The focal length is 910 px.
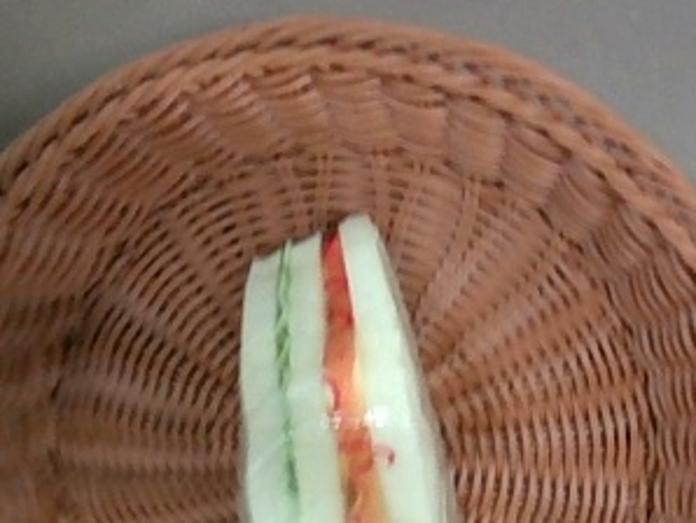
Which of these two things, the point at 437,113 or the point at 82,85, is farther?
the point at 82,85

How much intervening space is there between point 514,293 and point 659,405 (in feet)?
0.212

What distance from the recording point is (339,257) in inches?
11.35

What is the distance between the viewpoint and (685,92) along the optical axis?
31.1 centimetres

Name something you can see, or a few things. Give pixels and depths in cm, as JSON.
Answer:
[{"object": "triangular white-bread sandwich", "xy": [342, 489], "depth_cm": 24.0}, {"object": "round reddish-brown wicker basket", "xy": [636, 314], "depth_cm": 29.9}]

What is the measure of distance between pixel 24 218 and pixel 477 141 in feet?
0.477

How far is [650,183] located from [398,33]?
0.284 ft

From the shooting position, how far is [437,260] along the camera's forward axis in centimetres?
31.3

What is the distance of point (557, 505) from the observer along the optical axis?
0.315 m

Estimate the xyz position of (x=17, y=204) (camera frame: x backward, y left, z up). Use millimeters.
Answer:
(-293, 101, 18)

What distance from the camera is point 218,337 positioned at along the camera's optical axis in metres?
0.323

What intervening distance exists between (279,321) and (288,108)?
0.068m

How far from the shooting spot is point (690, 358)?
11.07 inches

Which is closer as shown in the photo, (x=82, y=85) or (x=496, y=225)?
(x=496, y=225)

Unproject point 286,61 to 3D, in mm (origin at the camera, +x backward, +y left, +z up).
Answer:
(-273, 18, 59)

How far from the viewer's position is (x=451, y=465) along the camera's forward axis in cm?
31.6

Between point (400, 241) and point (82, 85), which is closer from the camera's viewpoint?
point (400, 241)

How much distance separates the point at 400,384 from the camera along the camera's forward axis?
0.256 m
